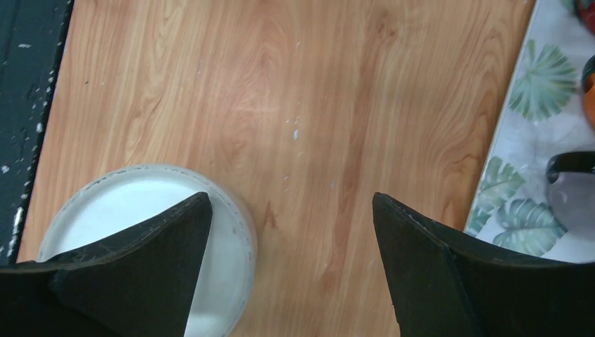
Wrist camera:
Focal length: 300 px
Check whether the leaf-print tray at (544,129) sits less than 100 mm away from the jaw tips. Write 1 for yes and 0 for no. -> 0
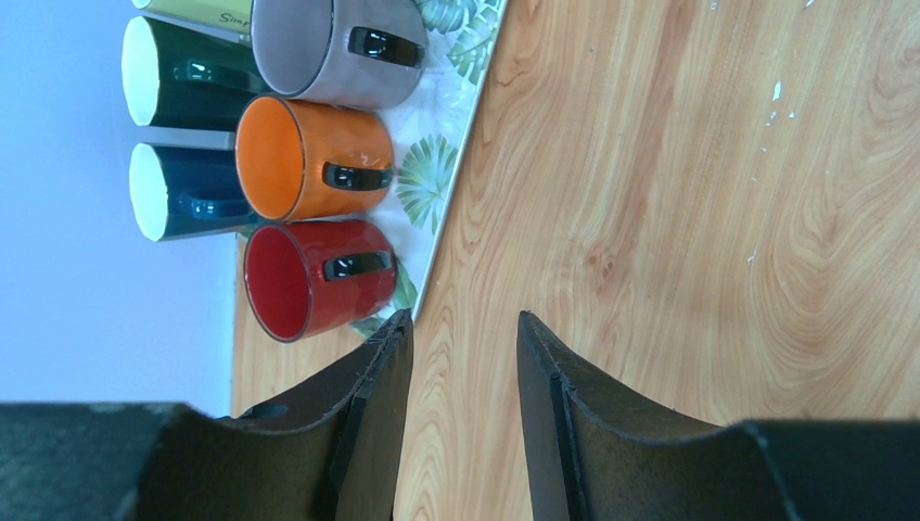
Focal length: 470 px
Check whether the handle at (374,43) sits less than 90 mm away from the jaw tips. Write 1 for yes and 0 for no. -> 0
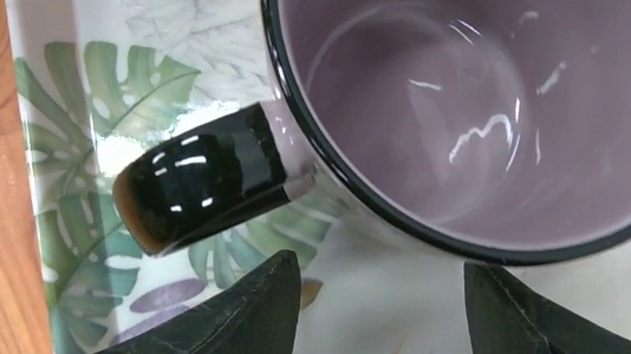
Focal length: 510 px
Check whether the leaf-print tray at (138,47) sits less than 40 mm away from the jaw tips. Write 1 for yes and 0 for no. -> 0
